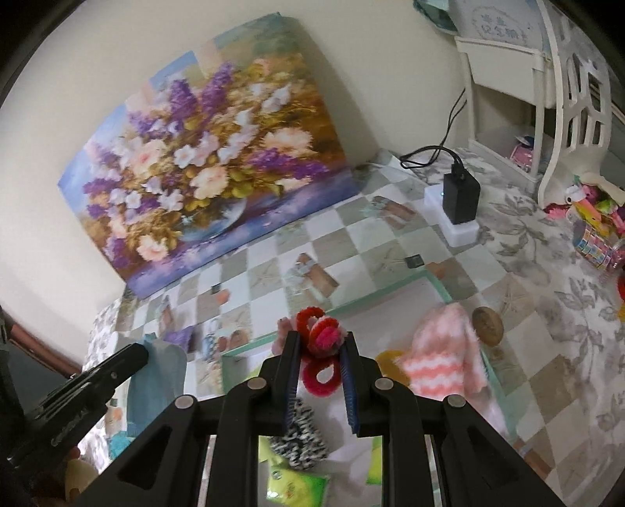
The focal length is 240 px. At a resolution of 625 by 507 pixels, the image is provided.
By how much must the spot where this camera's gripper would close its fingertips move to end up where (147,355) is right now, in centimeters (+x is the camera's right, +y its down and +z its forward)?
(-12.6, 2.2, 0.8)

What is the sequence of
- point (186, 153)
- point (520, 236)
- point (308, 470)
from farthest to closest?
point (186, 153) → point (520, 236) → point (308, 470)

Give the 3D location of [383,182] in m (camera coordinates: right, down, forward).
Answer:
(0.132, -0.184, 0.438)

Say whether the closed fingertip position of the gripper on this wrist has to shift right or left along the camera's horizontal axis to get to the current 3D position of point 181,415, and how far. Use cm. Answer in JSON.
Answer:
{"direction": "left", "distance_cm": 4.4}

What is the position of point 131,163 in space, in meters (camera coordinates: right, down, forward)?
(-0.358, -0.214, 0.322)

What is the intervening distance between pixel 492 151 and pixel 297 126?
0.446 metres

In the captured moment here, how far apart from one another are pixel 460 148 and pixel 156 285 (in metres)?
0.807

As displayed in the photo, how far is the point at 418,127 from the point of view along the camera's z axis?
0.436 meters

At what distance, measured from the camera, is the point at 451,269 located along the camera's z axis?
0.960 feet

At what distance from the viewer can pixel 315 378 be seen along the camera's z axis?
0.368 ft

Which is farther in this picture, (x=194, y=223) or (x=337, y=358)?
(x=194, y=223)

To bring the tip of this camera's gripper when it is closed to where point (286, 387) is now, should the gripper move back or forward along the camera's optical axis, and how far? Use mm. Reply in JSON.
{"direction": "back", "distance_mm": 51}

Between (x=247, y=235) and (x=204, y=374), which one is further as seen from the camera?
(x=247, y=235)

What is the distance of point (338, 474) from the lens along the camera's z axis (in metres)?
0.194

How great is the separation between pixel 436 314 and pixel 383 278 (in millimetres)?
104

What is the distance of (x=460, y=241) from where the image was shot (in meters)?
0.301

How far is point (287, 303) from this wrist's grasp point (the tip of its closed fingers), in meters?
0.224

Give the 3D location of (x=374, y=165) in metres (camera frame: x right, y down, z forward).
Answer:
(0.127, -0.241, 0.476)

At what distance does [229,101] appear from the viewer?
1.001 ft

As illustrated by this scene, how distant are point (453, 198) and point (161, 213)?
50.7 centimetres

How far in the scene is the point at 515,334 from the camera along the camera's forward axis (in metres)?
0.211

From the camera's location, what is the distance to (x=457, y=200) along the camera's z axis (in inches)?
10.13

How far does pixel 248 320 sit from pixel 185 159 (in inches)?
12.11

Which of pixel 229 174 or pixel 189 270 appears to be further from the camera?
pixel 189 270

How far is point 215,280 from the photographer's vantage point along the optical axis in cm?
43.7

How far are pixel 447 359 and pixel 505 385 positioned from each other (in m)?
0.113

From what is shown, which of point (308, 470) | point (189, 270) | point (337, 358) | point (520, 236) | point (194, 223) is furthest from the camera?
point (189, 270)
